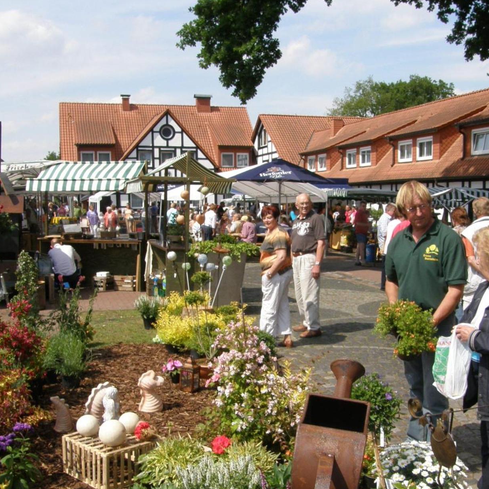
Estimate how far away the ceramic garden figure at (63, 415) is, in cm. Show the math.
Opposite edges: (57, 396), (62, 434)
Actual size ~ 30.0 cm
Size in the image = sqrt((62 - 57)**2 + (434 - 396)**2) = 38 px
Focal length ~ 670 px
Distance from the camera = focal length * actual size / size in the image = 670 * 30.0 / 38 = 528.9 cm
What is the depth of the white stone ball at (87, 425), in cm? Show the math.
Opposite edges: (75, 426), (99, 426)
Actual size ~ 16.8 cm
Size in the image = 99 - 75 = 24 px
Distance from the camera = focal length * actual size / size in the image = 670 * 16.8 / 24 = 469.0 cm
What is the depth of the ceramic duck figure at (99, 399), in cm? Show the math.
Opposite edges: (102, 383), (102, 422)
Actual size ~ 30.1 cm
Size in the image = 422 - 383 = 39 px
Distance from the camera = focal length * actual size / size in the image = 670 * 30.1 / 39 = 517.1 cm
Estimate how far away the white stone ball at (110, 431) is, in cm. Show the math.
Opposite edges: (98, 433), (126, 433)
Actual size ~ 18.7 cm
Size in the image = 126 - 98 = 28 px
Distance from the camera = focal length * actual size / size in the image = 670 * 18.7 / 28 = 447.5 cm
